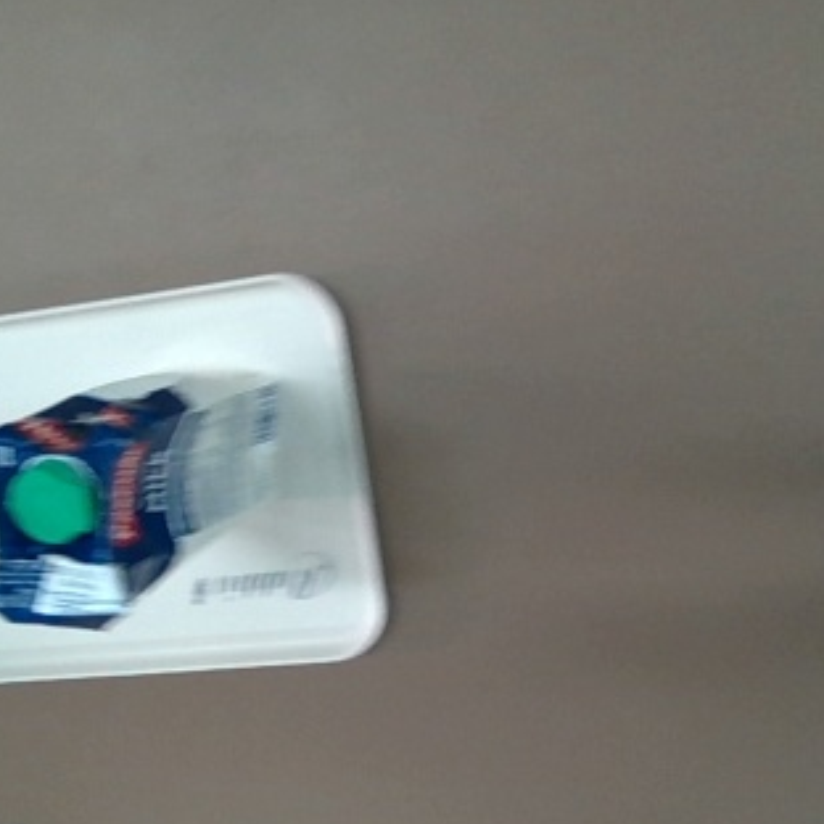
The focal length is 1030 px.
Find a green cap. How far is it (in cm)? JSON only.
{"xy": [54, 492], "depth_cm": 39.7}
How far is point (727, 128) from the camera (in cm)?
49.3
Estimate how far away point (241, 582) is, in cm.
59.4
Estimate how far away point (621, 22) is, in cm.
49.0
